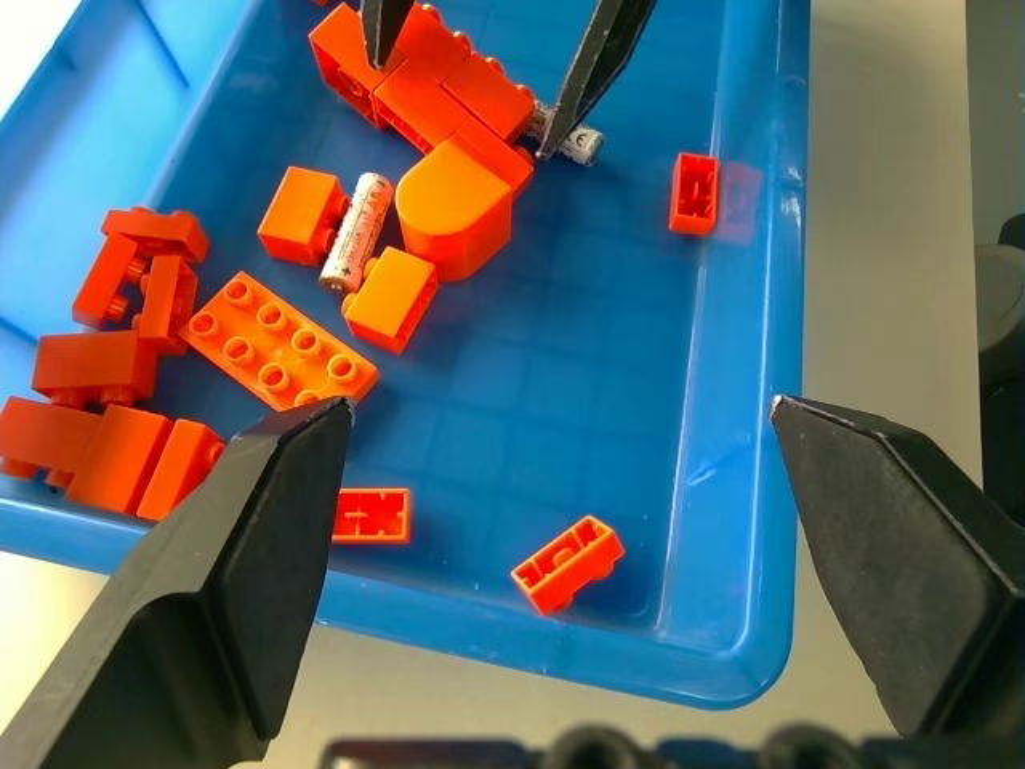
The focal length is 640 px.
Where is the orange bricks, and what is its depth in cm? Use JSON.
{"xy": [276, 342], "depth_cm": 19.6}
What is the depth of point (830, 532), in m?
0.086
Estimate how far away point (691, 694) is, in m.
0.125
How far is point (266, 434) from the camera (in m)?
0.079
